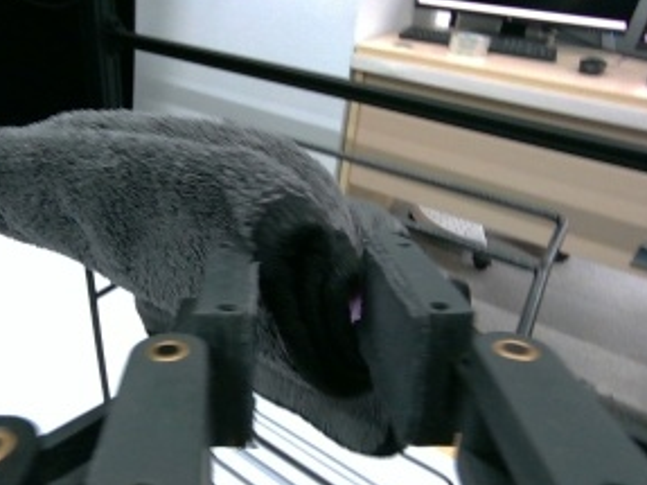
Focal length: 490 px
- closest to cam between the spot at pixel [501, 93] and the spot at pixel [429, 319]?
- the spot at pixel [429, 319]
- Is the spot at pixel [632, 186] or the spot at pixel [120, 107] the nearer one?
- the spot at pixel [632, 186]
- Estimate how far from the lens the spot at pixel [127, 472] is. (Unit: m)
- ~0.05 m
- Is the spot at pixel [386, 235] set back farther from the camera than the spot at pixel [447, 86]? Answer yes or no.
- no
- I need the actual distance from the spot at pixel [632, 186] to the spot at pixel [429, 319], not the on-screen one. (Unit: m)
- ~1.37 m
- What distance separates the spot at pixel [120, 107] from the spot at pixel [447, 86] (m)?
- ~1.03 m
